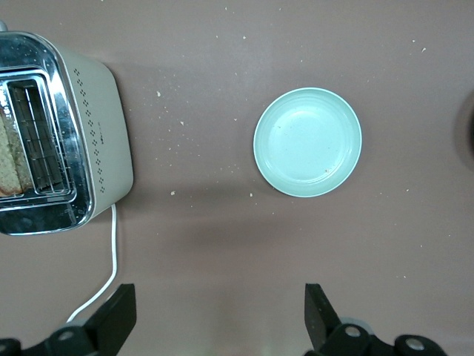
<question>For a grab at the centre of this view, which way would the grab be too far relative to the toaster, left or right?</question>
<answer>Right.</answer>
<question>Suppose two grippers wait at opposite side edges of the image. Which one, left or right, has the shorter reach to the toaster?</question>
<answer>Left.</answer>
